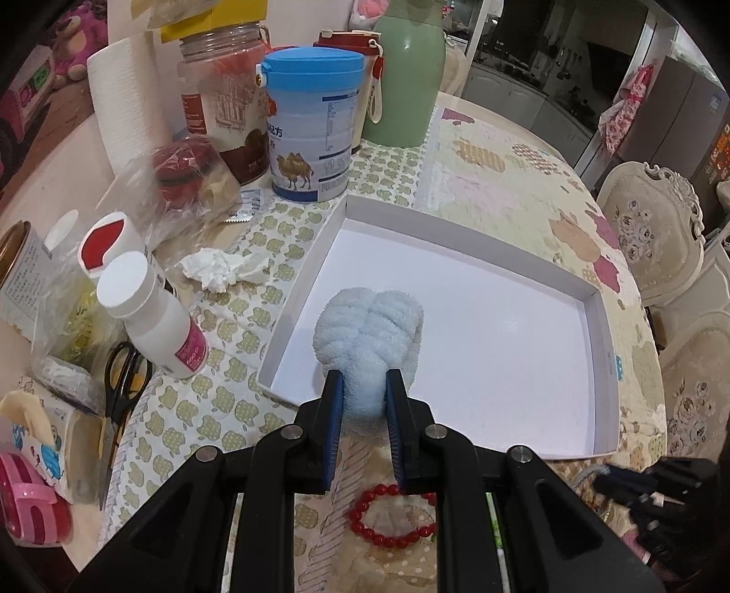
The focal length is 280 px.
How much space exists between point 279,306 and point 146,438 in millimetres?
166

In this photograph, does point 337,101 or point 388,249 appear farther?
point 388,249

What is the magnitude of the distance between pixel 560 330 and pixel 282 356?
0.949ft

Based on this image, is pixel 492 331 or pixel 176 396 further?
pixel 492 331

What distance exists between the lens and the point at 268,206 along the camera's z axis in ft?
0.98

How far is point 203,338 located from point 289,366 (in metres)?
0.07

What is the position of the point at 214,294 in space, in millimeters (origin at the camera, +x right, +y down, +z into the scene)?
(-137, -11, 228)

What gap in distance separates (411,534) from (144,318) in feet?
0.75

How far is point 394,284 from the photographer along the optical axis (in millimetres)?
259

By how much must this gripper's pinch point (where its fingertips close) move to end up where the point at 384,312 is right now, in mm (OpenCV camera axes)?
(10, -32, 6)

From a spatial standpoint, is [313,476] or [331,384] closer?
[313,476]

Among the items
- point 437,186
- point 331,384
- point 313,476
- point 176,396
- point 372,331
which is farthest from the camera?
point 437,186

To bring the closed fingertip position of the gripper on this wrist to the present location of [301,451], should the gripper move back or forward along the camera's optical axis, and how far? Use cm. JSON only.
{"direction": "back", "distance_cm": 5.9}

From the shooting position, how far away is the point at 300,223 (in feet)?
0.95

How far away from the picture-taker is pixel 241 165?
29.4 cm

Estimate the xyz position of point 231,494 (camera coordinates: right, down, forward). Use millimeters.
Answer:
(-39, 54, 61)

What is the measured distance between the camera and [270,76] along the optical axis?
0.18 meters

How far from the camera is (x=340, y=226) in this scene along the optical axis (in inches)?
11.20

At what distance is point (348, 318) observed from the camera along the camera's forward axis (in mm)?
134

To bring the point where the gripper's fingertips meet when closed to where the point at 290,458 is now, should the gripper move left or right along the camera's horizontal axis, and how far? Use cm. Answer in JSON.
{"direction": "left", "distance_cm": 2.1}

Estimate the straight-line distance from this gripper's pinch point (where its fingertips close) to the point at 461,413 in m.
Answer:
0.12

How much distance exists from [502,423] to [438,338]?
0.312ft

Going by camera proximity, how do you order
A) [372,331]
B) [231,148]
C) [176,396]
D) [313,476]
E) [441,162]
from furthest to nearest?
[441,162] > [231,148] > [176,396] > [372,331] > [313,476]

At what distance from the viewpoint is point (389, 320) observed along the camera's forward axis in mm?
135

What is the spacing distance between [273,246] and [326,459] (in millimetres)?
239

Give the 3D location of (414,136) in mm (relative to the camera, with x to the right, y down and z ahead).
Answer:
(80, -278, 396)

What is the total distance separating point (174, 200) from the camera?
223 millimetres
